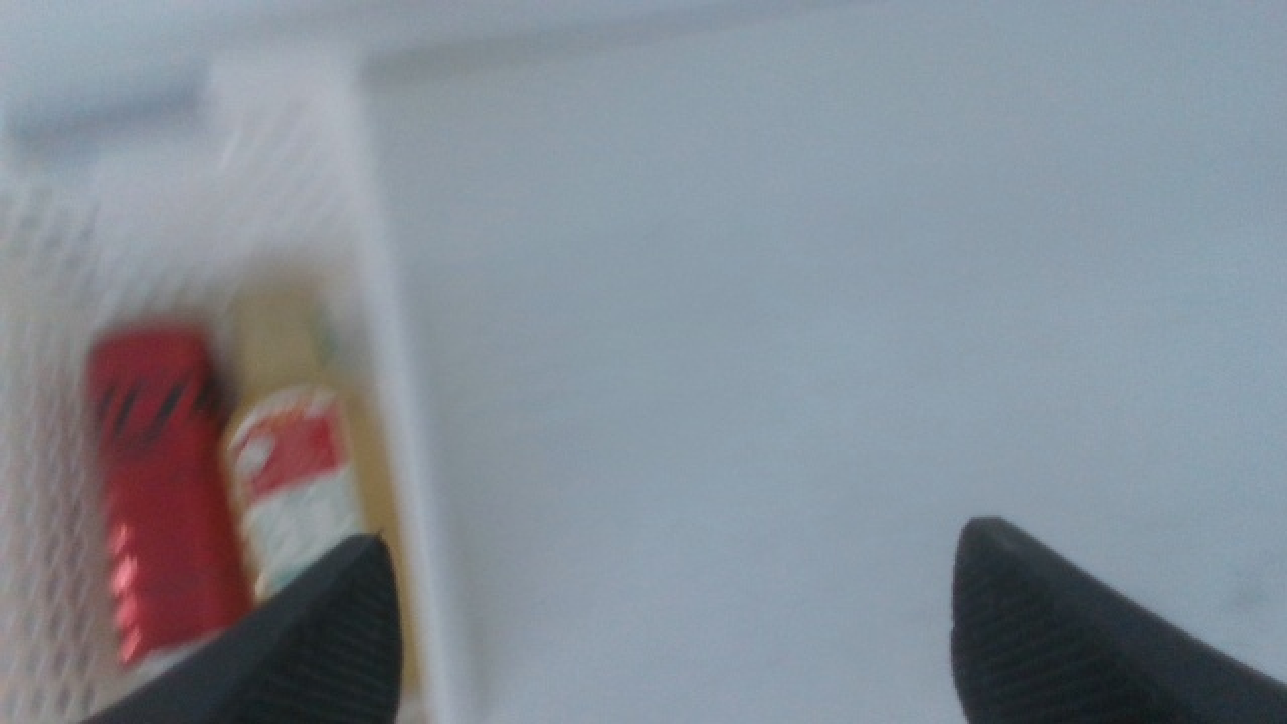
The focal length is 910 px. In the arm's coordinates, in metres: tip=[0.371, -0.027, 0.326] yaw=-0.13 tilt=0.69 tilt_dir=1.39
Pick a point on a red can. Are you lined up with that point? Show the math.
Red can: pixel (181, 590)
Spot straight below the gripper: (639, 633)
Gap right in the image: about -0.178 m
Gap up in the image: about 0.021 m
Image right, in the arm's axes = (cos(yaw), sin(yaw)) = (cos(-0.13), sin(-0.13)) = (0.992, -0.130)
Image up, in the arm's axes = (-sin(yaw), cos(yaw)) = (0.130, 0.992)
Move = gap right * image right + gap up * image up = -0.178 * (0.992, -0.130) + 0.021 * (0.130, 0.992) = (-0.174, 0.044) m
New position = tip + move = (0.371, -0.027) + (-0.174, 0.044) = (0.197, 0.017) m
Distance to move = sqrt((-0.174)^2 + 0.044^2) = 0.179 m
Lined up (within 0.02 m)? 0.179 >= 0.02, so no
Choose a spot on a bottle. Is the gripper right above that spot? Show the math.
Bottle: pixel (306, 461)
Spot straight below the gripper: (639, 633)
Gap right in the image: about -0.135 m
Gap up in the image: about 0.071 m
Image right, in the arm's axes = (cos(yaw), sin(yaw)) = (cos(-0.13), sin(-0.13)) = (0.992, -0.130)
Image up, in the arm's axes = (-sin(yaw), cos(yaw)) = (0.130, 0.992)
Move = gap right * image right + gap up * image up = -0.135 * (0.992, -0.130) + 0.071 * (0.130, 0.992) = (-0.125, 0.088) m
New position = tip + move = (0.371, -0.027) + (-0.125, 0.088) = (0.246, 0.061) m
Distance to move = sqrt((-0.125)^2 + 0.088^2) = 0.153 m
Lined up (within 0.02 m)? 0.153 >= 0.02, so no
